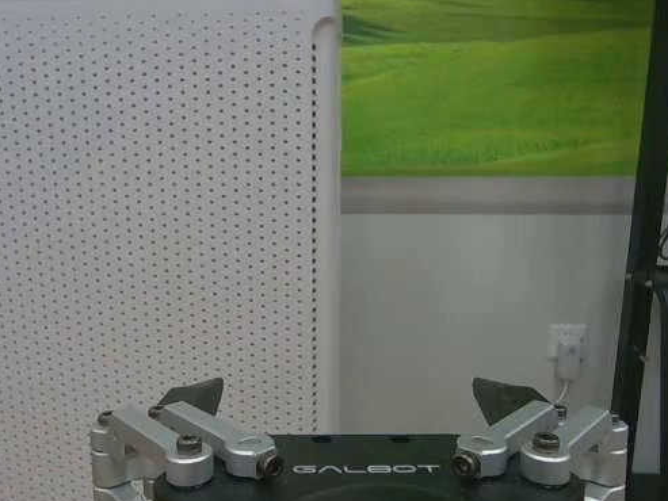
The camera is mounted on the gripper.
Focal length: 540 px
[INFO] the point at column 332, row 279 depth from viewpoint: 748 mm.
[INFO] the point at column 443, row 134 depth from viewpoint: 1186 mm.
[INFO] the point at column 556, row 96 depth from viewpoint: 1156 mm.
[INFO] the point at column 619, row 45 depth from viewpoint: 1130 mm.
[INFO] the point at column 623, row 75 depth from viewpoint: 1140 mm.
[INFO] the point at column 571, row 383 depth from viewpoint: 1264 mm.
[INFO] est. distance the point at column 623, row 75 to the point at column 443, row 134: 389 mm.
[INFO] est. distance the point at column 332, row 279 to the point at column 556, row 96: 729 mm.
